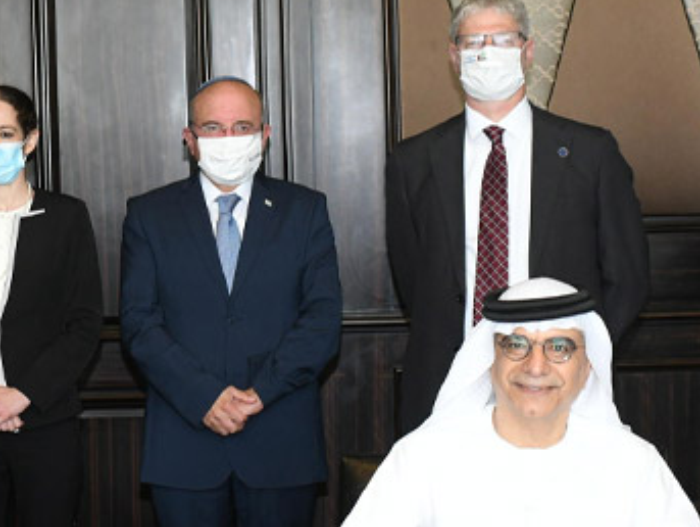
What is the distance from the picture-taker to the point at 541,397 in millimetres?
3138

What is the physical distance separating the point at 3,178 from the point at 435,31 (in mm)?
1715

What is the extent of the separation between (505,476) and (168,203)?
1.75 m

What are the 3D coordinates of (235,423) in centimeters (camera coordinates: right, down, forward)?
(-29, 40, 440)

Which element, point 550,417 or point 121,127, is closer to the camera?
point 550,417

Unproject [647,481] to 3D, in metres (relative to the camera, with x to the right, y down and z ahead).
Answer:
(0.52, 0.38, 3.14)

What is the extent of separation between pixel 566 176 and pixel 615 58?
1.33 metres

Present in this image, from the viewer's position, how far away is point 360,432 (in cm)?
558

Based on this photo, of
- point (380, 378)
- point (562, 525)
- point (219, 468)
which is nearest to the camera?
point (562, 525)

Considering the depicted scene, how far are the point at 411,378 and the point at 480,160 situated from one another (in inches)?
23.1

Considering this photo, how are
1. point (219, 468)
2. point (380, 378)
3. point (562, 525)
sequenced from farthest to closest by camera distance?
1. point (380, 378)
2. point (219, 468)
3. point (562, 525)

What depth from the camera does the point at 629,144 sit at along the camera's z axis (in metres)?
5.74

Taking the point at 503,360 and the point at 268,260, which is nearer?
the point at 503,360

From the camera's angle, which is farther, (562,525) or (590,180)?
(590,180)

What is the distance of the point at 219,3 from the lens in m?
5.58

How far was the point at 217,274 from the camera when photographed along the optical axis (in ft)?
14.9

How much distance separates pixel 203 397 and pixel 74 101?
1570mm

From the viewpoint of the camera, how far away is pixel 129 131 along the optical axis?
562cm

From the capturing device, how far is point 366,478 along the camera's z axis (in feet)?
10.5

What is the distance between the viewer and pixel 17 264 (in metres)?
4.55

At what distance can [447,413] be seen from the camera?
3239 millimetres

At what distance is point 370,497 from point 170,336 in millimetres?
1540

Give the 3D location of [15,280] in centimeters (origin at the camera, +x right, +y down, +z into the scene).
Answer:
(-87, 5, 454)
